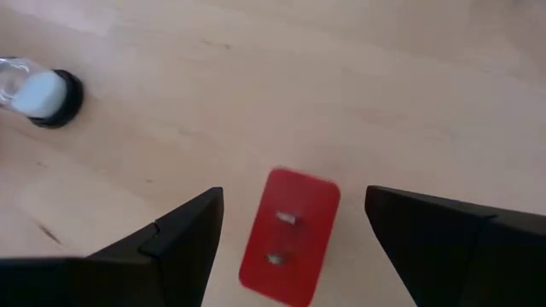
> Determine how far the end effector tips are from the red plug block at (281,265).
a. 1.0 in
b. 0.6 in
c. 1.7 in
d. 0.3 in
a
